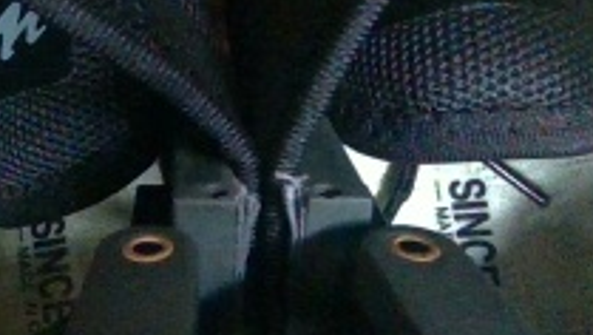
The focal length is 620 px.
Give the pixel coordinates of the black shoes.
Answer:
(183, 32)

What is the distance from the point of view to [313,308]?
3.33 inches

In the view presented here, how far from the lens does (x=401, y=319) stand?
0.218 feet

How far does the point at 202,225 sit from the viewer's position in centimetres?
8.0

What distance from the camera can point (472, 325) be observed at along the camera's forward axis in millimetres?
65
